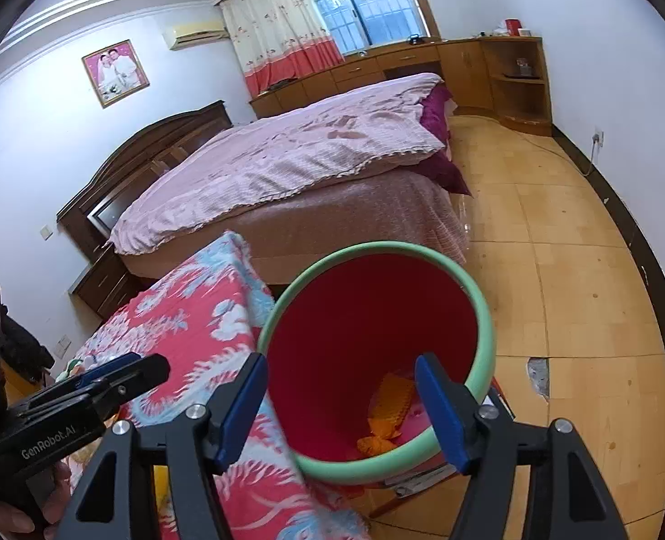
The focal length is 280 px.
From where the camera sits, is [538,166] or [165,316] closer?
[165,316]

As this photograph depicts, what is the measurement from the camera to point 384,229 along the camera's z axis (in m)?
0.671

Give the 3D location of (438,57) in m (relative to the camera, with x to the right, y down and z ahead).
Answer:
(0.969, -2.023, 1.917)

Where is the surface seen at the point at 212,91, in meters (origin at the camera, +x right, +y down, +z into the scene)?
(-1.352, -2.023, 2.459)

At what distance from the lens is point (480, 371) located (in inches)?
6.31

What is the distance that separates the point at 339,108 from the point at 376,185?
0.992 metres

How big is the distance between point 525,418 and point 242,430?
2.338ft

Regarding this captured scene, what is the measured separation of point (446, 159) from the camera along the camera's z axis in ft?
1.963

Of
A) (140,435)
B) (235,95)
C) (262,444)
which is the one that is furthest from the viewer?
(235,95)

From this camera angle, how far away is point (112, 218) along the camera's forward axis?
1584 millimetres

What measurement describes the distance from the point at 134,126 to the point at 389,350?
2684 mm

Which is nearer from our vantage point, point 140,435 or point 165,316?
point 140,435

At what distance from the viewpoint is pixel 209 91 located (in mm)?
2426

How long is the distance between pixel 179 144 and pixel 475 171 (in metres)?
2.424

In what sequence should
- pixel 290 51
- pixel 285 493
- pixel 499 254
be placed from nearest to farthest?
1. pixel 285 493
2. pixel 499 254
3. pixel 290 51

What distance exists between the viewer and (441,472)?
0.309 metres

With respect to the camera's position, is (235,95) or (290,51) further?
(235,95)

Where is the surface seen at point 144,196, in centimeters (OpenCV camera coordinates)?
(-139.8, -56.8, 167.7)

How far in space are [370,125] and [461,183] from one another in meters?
0.290

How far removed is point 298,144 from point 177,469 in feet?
3.581

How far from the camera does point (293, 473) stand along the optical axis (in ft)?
0.474

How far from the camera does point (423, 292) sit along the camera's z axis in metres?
0.298

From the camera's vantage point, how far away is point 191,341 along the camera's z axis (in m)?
0.282
